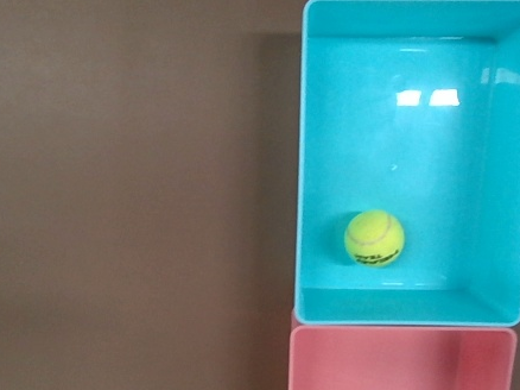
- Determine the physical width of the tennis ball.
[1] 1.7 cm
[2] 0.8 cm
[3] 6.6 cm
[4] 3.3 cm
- [3] 6.6 cm
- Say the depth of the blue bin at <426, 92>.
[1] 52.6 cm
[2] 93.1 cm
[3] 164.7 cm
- [1] 52.6 cm
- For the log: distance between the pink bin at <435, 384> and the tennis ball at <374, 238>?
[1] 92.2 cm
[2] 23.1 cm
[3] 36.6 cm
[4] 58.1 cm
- [2] 23.1 cm
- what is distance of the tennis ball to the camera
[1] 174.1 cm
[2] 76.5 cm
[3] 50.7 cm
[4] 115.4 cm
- [3] 50.7 cm
